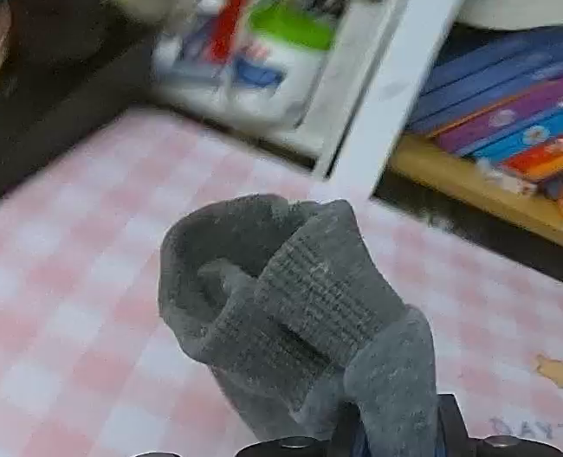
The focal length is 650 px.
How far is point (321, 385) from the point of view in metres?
0.132

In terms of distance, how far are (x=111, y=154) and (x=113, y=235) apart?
0.106 metres

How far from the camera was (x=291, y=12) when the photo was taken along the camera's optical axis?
648 mm

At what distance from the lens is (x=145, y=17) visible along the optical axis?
1.901ft

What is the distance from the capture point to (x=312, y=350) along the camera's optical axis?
13.6 centimetres

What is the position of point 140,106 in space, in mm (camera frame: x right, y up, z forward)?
(-132, 111, 580)

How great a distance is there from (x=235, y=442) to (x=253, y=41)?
0.411 meters

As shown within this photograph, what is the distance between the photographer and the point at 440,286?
483mm

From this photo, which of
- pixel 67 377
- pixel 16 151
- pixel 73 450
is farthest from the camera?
pixel 16 151

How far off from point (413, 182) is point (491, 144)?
9.4 centimetres

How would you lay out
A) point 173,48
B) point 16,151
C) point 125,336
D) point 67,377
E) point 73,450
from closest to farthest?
point 73,450 < point 67,377 < point 125,336 < point 16,151 < point 173,48

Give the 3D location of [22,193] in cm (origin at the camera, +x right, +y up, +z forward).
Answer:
(-17.2, 2.4, 40.3)

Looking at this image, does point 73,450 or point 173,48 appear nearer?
point 73,450

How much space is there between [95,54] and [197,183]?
5.42 inches

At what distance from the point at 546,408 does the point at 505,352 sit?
0.057 m

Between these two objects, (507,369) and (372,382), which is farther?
(507,369)

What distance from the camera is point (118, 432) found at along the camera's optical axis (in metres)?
0.275

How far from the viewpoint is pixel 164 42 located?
2.190ft

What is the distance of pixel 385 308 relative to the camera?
0.427 ft

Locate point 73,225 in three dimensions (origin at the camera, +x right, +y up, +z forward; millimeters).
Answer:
(-133, 3, 397)

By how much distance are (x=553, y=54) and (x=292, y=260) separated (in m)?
0.536

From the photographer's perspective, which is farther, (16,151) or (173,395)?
(16,151)

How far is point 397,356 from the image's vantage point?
0.406 feet
